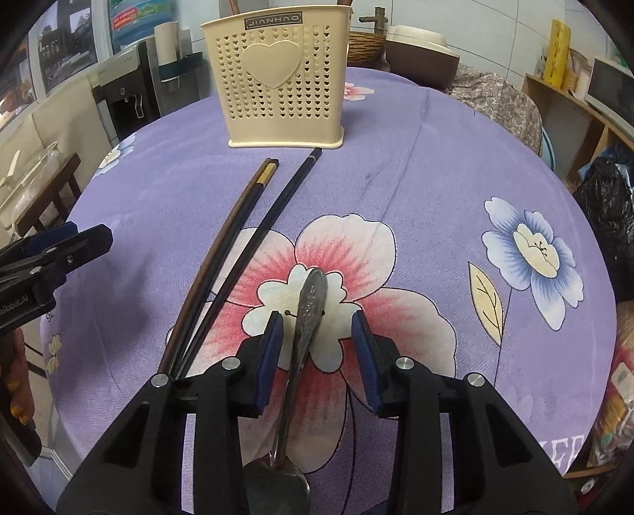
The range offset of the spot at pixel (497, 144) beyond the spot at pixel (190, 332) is 16 cm.
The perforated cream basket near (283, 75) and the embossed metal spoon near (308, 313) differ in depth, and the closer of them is the embossed metal spoon.
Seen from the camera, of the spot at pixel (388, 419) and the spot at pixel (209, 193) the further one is the spot at pixel (209, 193).
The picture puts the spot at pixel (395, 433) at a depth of 9 cm.
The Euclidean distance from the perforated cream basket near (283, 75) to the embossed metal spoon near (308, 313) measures 21 cm.
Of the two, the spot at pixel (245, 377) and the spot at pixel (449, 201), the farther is the spot at pixel (449, 201).
